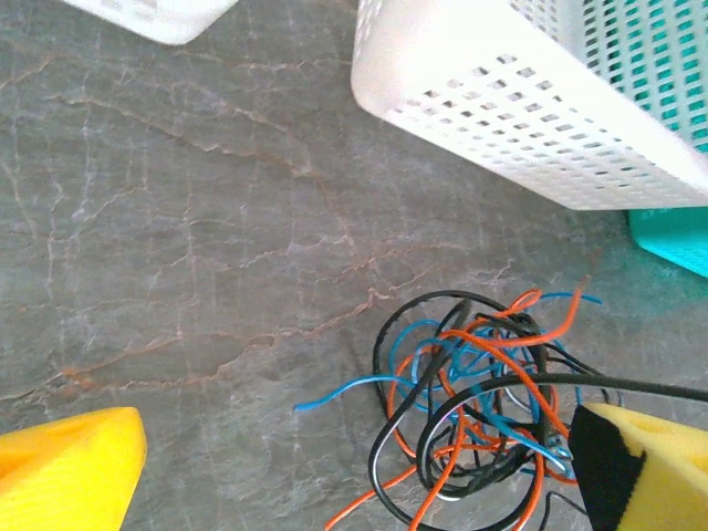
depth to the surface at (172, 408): 15.4 cm
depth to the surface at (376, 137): 23.0 cm
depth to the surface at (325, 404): 18.5 cm
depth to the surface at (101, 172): 15.8 cm
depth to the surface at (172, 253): 16.5 cm
